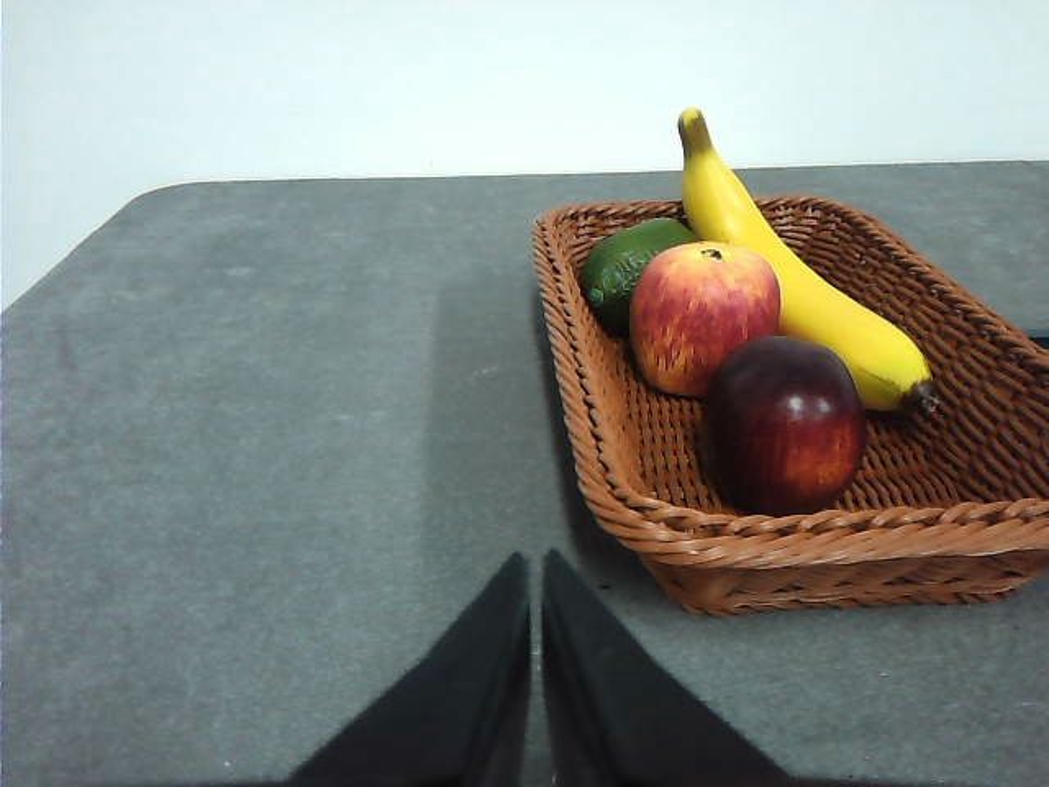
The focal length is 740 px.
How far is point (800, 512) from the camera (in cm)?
28.3
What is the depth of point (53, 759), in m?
0.220
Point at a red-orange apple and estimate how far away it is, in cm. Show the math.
Location: (705, 299)
Endpoints: (638, 363), (758, 254)
Size in pixels = √((758 - 638)² + (363 - 254)²) = 162 px
True size ≈ 7.4 cm
Distance from the camera = focal length × true size / size in pixels = 740 × 7.4 / 162 = 33.8 cm
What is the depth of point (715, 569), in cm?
21.6
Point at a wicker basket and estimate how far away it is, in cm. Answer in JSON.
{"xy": [941, 520], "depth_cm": 21.7}
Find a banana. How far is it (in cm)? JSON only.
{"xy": [887, 364], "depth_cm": 32.2}
